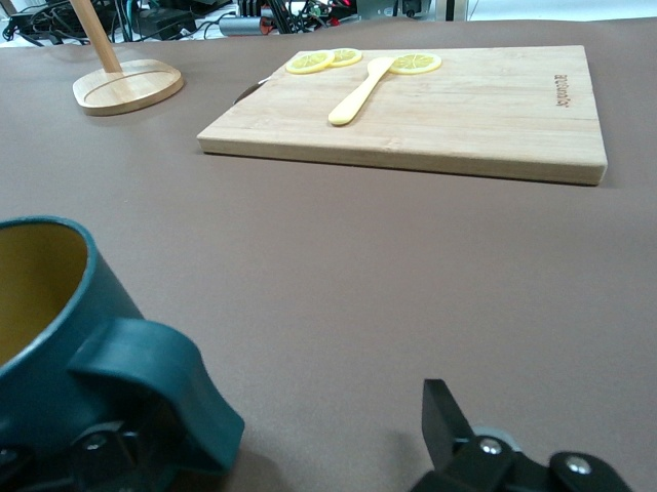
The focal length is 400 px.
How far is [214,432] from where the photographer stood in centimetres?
12.8

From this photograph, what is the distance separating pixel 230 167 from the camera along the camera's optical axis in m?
0.350

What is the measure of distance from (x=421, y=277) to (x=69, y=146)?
1.391 feet

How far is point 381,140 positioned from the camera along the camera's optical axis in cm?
31.5

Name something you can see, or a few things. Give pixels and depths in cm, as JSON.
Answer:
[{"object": "handle", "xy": [154, 383], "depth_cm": 10.2}]

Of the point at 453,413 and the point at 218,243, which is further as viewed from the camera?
the point at 218,243

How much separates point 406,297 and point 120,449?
0.491 ft

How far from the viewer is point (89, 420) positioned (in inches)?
4.25

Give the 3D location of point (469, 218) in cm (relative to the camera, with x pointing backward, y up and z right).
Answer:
(-25.8, 2.0, 8.9)

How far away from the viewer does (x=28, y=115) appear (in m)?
0.539

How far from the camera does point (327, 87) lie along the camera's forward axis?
0.413 metres

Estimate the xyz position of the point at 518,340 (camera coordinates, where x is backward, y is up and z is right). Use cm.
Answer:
(-18.8, -4.3, 8.9)

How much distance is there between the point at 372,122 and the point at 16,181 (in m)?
0.350

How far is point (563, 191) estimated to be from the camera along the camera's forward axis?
0.267m

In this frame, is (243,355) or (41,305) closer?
(41,305)

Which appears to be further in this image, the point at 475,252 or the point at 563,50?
the point at 563,50

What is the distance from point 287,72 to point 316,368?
15.16 inches

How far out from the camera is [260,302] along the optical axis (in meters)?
0.227
